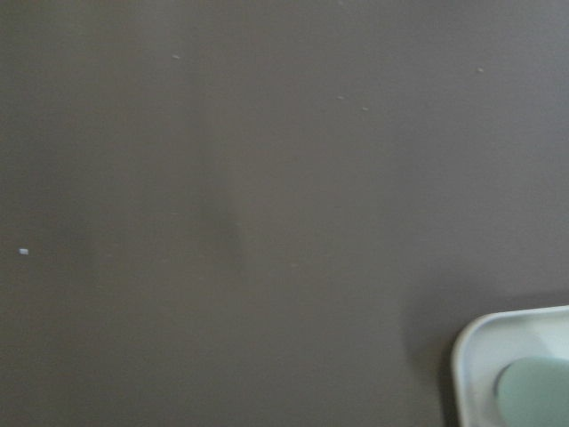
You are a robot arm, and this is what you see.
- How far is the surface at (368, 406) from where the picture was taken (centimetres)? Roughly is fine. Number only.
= 28
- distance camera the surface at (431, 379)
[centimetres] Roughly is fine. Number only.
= 28
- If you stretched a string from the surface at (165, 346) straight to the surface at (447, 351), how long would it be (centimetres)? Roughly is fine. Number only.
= 19
